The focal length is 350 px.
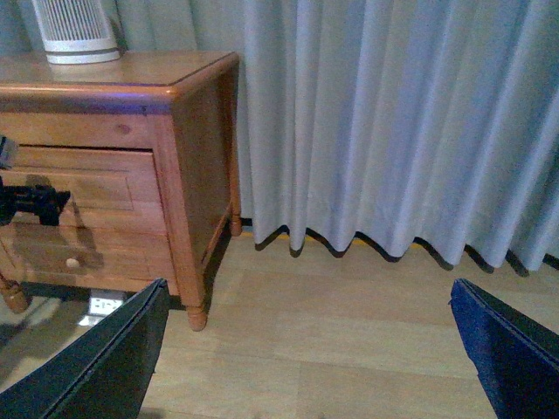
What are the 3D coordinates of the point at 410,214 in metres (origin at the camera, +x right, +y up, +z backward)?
(0.327, -0.002, -0.871)

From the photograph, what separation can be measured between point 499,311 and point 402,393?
654 mm

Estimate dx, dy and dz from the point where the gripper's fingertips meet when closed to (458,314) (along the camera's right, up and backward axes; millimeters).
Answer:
(43, -6, 3)

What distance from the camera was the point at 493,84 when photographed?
71.2 cm

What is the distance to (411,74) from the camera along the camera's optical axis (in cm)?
73.7

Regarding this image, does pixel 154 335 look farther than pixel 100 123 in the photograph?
No

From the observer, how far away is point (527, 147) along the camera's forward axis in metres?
0.734

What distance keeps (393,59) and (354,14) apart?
0.120 m

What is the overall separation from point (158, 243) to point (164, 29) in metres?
0.501

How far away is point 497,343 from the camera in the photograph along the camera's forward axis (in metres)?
0.082

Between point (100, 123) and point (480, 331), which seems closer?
point (480, 331)

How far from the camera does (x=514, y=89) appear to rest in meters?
0.677

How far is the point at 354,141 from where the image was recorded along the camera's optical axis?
0.792m

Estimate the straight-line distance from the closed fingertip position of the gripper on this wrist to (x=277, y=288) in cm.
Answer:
77.6

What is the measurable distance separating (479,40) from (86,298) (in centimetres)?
103.1

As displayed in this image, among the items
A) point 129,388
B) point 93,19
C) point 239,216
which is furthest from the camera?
point 239,216

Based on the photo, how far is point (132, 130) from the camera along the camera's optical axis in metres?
0.504

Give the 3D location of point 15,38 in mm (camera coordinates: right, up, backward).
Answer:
(-621, 411, -810)

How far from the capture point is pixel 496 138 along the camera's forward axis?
0.732 metres

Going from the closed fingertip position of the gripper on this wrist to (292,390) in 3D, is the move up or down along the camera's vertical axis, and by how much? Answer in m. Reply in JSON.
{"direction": "down", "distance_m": 0.305}

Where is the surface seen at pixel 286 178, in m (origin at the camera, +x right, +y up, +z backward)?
(0.019, 0.093, -0.922)

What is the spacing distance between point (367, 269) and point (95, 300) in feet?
2.166

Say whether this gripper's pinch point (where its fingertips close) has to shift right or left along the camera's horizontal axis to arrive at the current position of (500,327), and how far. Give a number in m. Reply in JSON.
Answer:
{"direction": "right", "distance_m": 0.044}

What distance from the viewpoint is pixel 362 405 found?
0.613 metres

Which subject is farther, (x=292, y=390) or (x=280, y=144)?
(x=280, y=144)

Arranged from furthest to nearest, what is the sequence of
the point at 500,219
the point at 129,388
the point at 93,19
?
1. the point at 500,219
2. the point at 93,19
3. the point at 129,388
